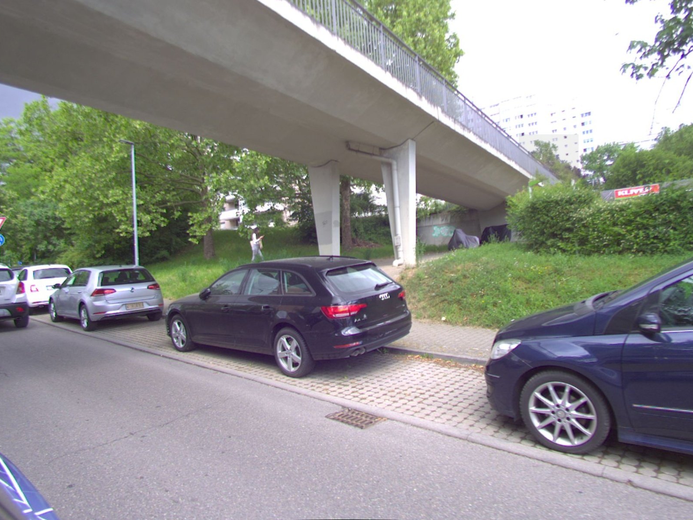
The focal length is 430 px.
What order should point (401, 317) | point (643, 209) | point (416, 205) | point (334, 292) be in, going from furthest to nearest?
point (416, 205) → point (643, 209) → point (401, 317) → point (334, 292)

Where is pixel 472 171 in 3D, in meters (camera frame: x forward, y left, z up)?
(18.37, -5.41, 3.65)

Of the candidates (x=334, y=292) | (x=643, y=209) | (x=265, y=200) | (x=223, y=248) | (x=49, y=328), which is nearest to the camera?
(x=334, y=292)

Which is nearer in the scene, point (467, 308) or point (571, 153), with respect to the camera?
point (467, 308)

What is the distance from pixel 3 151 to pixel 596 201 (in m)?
46.6

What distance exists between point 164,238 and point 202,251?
103 inches

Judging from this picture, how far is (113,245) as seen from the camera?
28688 mm

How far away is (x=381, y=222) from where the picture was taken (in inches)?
1389

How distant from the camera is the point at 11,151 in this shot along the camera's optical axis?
126 feet

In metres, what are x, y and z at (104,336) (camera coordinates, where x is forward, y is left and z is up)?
(9.29, 5.15, -1.59)

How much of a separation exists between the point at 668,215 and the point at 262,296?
24.2ft

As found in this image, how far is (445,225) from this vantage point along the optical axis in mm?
34224

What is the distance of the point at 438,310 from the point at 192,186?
27355 mm

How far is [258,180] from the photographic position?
1928cm

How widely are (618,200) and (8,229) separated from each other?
25694mm

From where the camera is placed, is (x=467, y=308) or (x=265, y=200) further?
(x=265, y=200)

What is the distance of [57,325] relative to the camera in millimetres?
11215

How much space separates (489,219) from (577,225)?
2232 cm

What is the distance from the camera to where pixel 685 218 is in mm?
7634

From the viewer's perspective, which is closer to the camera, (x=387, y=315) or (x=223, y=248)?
(x=387, y=315)

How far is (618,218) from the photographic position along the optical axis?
832 centimetres

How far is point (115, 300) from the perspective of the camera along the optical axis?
1001cm

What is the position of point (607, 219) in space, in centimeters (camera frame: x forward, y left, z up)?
(843, -513, 78)
